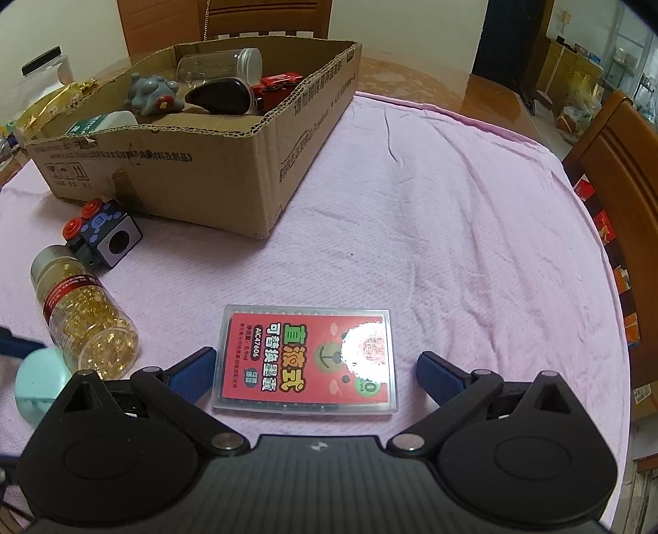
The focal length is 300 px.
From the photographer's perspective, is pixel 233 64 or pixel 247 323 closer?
pixel 247 323

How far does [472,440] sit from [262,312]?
0.12 m

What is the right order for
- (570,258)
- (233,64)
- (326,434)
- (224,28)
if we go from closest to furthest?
(326,434), (570,258), (233,64), (224,28)

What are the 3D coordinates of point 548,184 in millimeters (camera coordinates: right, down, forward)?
(233, -99, 233)

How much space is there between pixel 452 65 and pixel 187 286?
2099mm

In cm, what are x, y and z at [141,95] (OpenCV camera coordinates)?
(-17.9, -18.9, 22.9)

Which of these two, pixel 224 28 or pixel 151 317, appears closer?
pixel 151 317

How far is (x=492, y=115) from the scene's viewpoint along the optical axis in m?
0.32

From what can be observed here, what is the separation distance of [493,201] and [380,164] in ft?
0.32

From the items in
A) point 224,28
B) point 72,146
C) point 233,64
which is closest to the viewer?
point 72,146

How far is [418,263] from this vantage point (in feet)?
0.59

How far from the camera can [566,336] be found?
0.15 m

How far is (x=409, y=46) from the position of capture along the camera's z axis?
144.0 cm

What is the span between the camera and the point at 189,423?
61 millimetres

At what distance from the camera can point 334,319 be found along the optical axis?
14.2cm

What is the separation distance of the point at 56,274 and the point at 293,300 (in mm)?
141

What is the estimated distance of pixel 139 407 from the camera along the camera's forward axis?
0.08 metres

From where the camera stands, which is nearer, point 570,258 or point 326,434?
point 326,434

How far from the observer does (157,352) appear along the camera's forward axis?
5.87 inches

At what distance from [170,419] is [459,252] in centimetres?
18.6

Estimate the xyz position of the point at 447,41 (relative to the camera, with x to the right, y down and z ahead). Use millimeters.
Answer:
(795, -1477, 1318)

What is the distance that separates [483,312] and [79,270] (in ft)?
0.77

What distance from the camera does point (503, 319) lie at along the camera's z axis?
0.16 metres
